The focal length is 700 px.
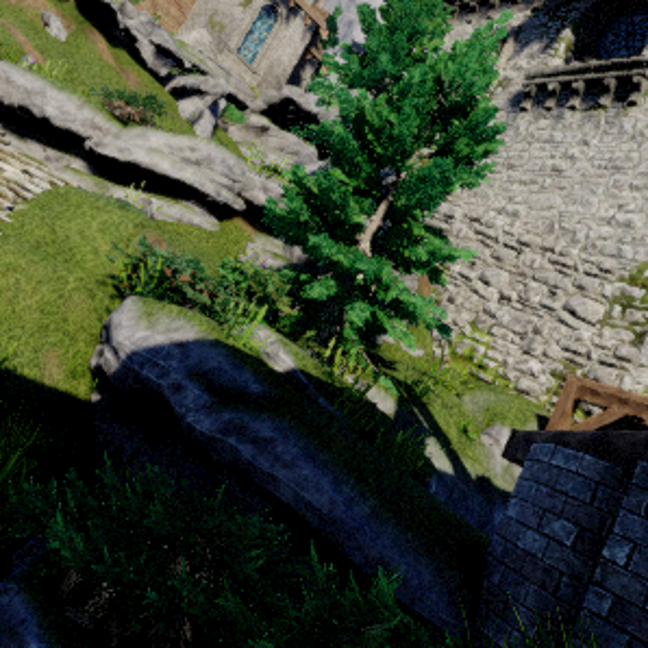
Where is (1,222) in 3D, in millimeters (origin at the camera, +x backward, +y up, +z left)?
(-11016, 1670, 5247)

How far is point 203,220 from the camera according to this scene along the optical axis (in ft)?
53.4

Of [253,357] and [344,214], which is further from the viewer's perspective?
[344,214]

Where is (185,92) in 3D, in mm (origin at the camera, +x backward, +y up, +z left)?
(-28555, 9890, 5890)

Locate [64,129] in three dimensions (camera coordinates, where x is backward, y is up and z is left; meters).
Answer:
(-16.54, 4.82, 6.40)

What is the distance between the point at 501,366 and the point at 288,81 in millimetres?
31877

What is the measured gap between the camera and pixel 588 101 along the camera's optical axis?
67.7 ft

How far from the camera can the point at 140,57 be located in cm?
2713

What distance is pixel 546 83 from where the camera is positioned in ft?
70.6

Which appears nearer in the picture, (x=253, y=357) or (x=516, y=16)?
(x=253, y=357)

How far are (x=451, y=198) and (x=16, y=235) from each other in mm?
15029

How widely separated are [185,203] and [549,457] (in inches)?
481

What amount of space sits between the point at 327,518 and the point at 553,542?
2.01m

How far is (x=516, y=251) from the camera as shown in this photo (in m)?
19.6

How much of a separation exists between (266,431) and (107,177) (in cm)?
1167

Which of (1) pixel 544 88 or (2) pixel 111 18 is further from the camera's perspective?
(2) pixel 111 18

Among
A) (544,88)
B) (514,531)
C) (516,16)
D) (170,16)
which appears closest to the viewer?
(514,531)

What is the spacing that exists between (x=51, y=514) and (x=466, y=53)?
461 inches

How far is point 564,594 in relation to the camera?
564cm

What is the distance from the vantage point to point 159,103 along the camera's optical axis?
57.8ft

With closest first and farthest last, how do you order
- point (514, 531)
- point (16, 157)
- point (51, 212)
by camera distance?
point (514, 531), point (51, 212), point (16, 157)

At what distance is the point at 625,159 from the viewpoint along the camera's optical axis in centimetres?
1888

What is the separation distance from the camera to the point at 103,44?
83.8 ft
